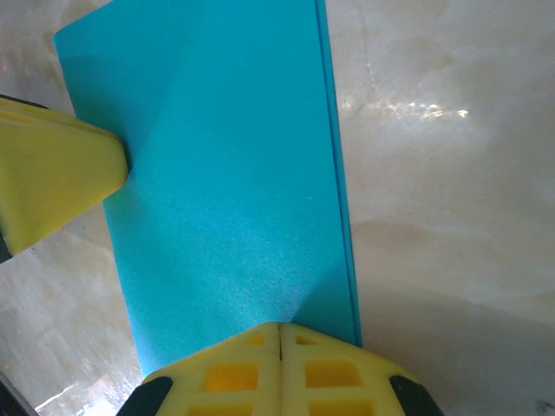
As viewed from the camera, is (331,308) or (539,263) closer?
(539,263)

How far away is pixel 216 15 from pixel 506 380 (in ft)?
0.32

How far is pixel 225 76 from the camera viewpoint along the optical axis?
81 mm

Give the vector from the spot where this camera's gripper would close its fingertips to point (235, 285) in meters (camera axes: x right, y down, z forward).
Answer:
(-0.013, -0.014, 0.005)

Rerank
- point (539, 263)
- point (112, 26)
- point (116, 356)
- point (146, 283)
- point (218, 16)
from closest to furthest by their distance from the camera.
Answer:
point (539, 263) < point (218, 16) < point (112, 26) < point (146, 283) < point (116, 356)

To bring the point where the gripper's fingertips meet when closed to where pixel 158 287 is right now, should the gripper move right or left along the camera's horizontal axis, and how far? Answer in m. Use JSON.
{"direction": "left", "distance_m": 0.043}

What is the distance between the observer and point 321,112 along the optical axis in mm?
69

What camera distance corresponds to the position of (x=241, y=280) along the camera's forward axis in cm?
9.6

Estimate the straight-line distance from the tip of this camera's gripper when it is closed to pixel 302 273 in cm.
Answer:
2.3

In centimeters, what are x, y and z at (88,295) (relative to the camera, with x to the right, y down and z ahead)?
(-9.0, 4.0, 16.2)

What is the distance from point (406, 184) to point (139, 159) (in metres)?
0.08

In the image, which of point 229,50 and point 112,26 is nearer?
point 229,50

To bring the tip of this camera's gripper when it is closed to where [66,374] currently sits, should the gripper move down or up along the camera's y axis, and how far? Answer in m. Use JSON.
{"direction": "down", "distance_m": 0.068}

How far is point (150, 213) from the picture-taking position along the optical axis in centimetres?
11.3

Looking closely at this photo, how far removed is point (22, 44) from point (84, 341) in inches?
5.64

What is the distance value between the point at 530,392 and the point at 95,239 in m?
0.15

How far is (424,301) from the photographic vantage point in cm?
6.8

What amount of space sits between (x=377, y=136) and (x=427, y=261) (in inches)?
1.02

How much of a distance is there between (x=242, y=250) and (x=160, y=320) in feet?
0.19

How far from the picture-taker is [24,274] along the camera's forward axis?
209 millimetres

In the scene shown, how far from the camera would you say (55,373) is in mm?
227

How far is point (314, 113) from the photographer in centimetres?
7.0

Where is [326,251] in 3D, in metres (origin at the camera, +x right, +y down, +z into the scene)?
(0.011, 0.009, 0.078)

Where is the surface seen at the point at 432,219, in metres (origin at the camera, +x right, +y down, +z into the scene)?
(0.029, 0.001, 0.063)

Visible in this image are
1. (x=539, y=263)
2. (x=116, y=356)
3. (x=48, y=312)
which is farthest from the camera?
(x=48, y=312)

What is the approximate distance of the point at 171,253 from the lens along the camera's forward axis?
0.368ft

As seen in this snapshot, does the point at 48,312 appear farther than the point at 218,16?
Yes
